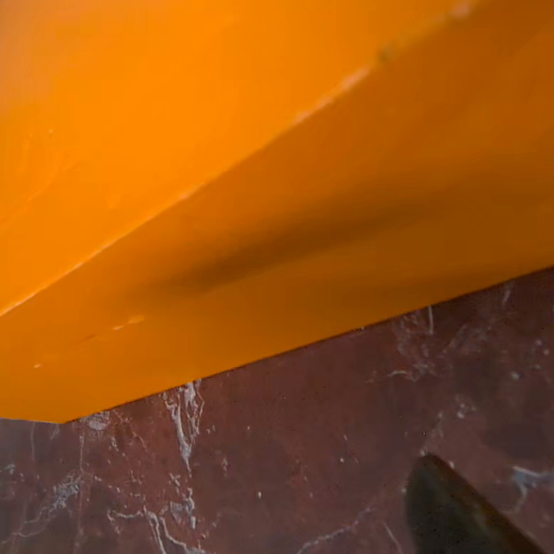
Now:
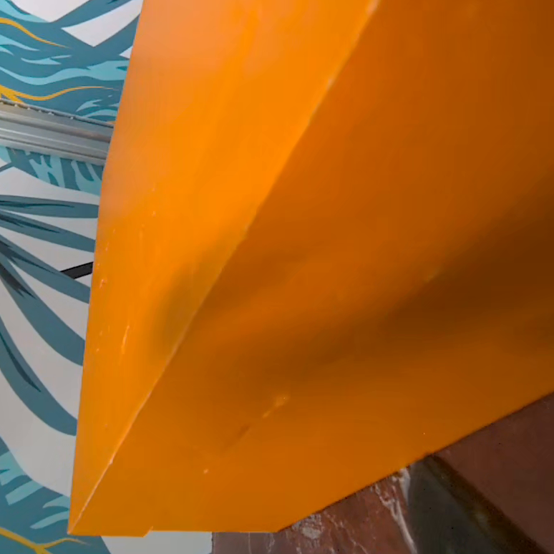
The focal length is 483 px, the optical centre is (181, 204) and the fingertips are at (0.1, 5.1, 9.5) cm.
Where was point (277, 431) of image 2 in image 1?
[114, 344]
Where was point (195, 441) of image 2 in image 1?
[42, 341]
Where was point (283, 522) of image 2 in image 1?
[74, 416]
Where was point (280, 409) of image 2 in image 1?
[131, 325]
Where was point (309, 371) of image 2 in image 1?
[171, 300]
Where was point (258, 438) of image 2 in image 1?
[95, 346]
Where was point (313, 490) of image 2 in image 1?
[111, 392]
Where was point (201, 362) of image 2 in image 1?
[89, 279]
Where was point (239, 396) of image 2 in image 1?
[102, 310]
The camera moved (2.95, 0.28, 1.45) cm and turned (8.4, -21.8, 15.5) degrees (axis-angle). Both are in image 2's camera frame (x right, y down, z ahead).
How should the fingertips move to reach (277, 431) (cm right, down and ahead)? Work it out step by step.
Same point in image 1: (114, 344)
Lens distortion: small
With the camera's turn undone = (114, 344) rotated by (-8.4, 21.8, -15.5) degrees = (355, 420)
Disparity in x = 355 - 277 = 78 px
Pixels from centre = 355 - 181 = 174 px
Depth = (focal length * move right - pixels from centre * move ahead) / disparity = (483 * 2.95 - 174 * 1.45) / 78 = (1424.85 - 252.3) / 78 = 1172.55 / 78 = 15.0 cm
Right of the camera ≈ 3.0 cm
Down from the camera ≈ 6.6 cm
From the fingertips = (right, down, depth) - fingertips = (3.0, 6.6, 15.0) - (0.1, 5.1, 9.5) = (2.9, 1.5, 5.5) cm
Between the fingers? no
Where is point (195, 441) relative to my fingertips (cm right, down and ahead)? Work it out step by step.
Same point in image 1: (42, 341)
Lens distortion: small
With the camera's turn undone = (42, 341) rotated by (-8.4, 21.8, -15.5) degrees = (278, 426)
Disparity in x = 278 - 195 = 83 px
Pixels from centre = 278 - 181 = 97 px
Depth = (focal length * move right - pixels from centre * move ahead) / disparity = (483 * 2.95 - 97 * 1.45) / 83 = (1424.85 - 140.65) / 83 = 1284.2 / 83 = 15.5 cm
Right of the camera ≈ 0.5 cm
Down from the camera ≈ 7.1 cm
From the fingertips = (right, down, depth) - fingertips = (0.5, 7.1, 15.5) - (0.1, 5.1, 9.5) = (0.4, 2.0, 6.0) cm
Between the fingers? no
